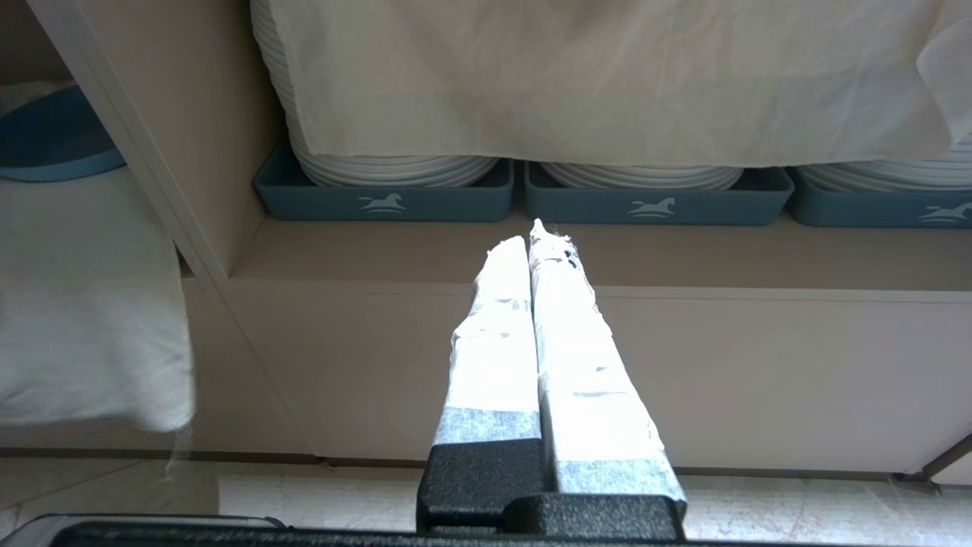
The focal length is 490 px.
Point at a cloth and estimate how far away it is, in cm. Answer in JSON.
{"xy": [96, 354], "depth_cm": 43.3}
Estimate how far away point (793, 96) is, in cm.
39.1
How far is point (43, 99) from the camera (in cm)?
51.0
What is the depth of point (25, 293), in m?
0.422
